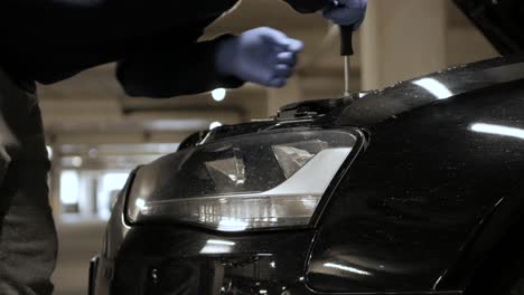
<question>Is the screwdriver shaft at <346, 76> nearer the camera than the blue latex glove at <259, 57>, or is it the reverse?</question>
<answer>the blue latex glove</answer>
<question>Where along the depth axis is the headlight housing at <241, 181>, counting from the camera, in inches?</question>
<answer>88.9 inches</answer>
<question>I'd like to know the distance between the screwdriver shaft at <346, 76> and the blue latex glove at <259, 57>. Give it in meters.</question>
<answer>0.489 meters</answer>
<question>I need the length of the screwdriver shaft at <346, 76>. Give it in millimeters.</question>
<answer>104 millimeters</answer>
